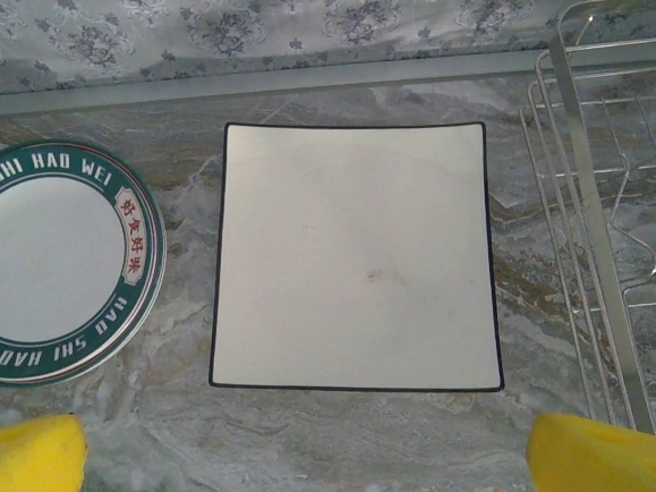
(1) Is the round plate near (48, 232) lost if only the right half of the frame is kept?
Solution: yes
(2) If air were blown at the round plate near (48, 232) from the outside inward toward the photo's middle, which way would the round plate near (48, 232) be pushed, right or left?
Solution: right
